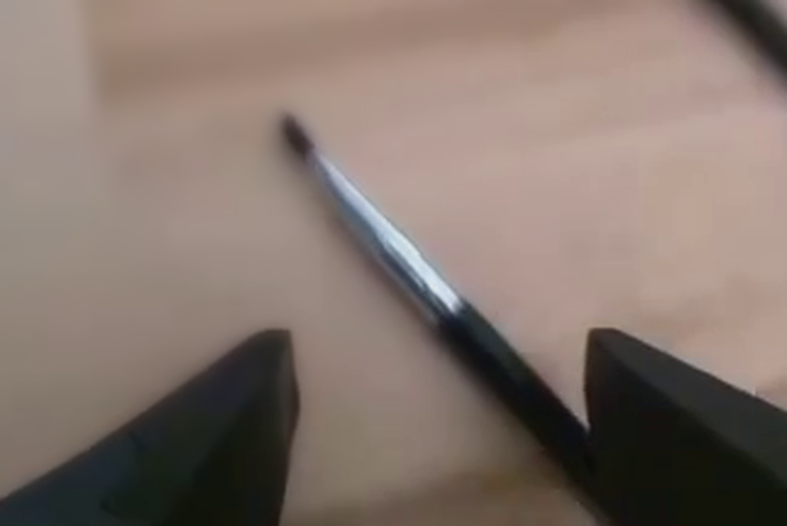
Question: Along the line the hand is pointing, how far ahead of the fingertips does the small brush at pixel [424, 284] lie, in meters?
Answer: 0.013

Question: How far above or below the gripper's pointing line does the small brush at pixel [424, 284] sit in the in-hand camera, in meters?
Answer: up 0.007

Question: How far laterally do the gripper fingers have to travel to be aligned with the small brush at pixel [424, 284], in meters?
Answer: left 0.002

